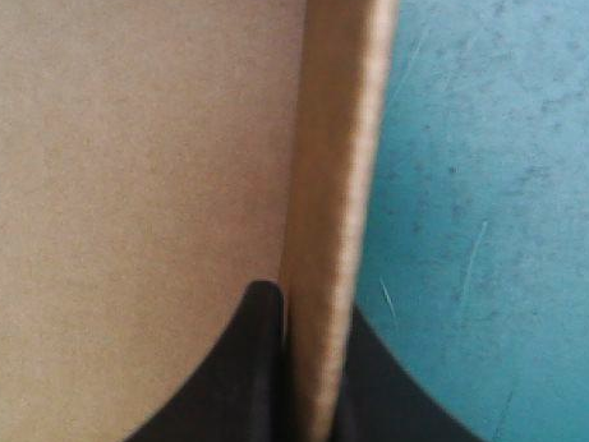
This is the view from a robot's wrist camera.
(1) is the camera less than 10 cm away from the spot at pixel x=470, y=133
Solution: nope
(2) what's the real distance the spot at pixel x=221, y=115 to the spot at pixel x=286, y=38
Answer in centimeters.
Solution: roughly 2.9 cm
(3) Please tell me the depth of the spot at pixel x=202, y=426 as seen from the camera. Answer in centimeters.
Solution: roughly 7.6 cm
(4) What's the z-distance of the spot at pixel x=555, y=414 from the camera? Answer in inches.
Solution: roughly 7.9 in
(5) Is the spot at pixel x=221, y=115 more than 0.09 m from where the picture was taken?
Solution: yep
